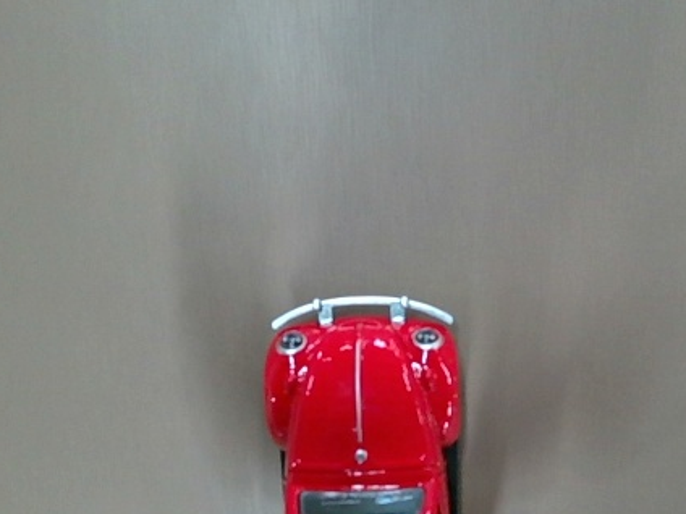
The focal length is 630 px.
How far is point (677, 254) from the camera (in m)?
0.154
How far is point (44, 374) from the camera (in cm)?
15.7
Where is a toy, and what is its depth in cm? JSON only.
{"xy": [361, 383], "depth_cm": 13.1}
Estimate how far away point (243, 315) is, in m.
0.156
